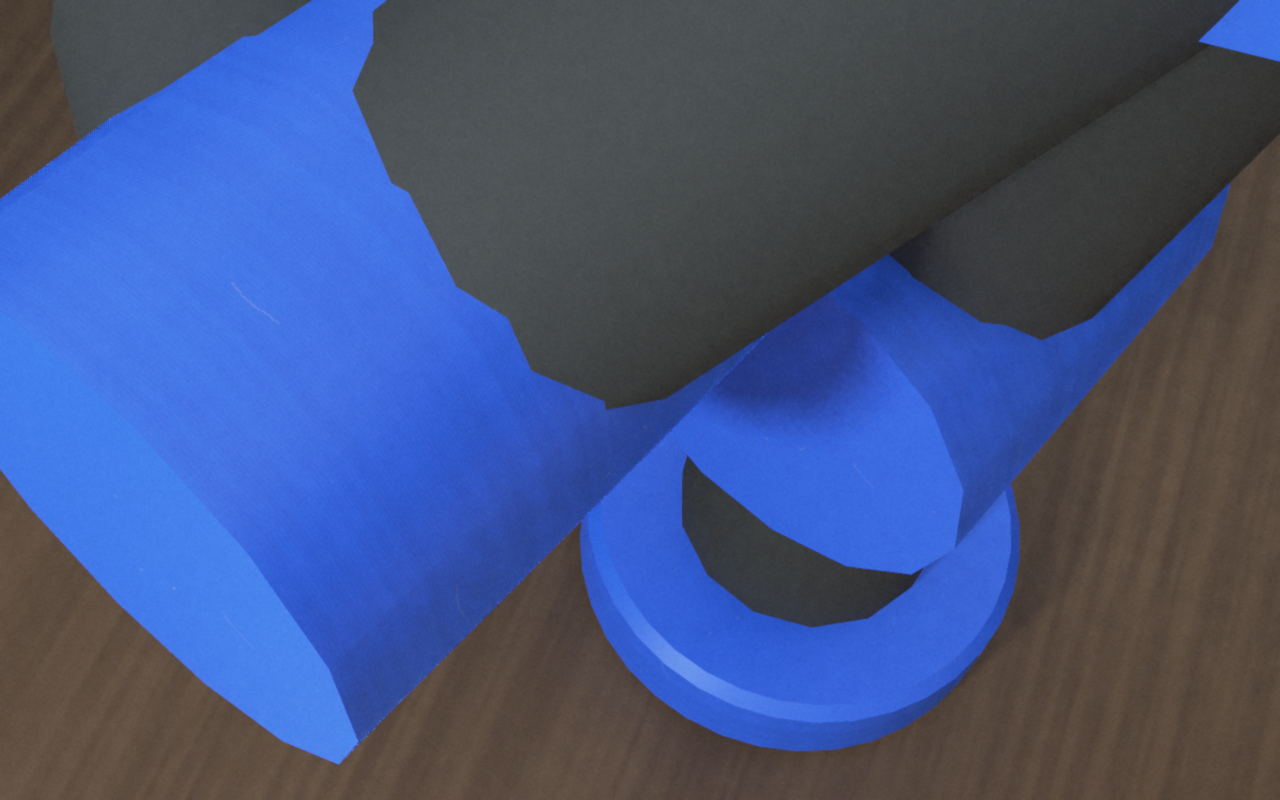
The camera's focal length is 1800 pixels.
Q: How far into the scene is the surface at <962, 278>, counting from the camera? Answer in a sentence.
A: It's about 37.1 centimetres away.
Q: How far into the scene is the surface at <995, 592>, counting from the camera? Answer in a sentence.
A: It's about 55.5 centimetres away.
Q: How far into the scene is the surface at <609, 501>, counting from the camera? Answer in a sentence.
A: It's about 55.6 centimetres away.
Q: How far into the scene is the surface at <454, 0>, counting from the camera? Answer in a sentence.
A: It's about 26.9 centimetres away.
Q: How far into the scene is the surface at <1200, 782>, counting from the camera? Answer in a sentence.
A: It's about 57.0 centimetres away.
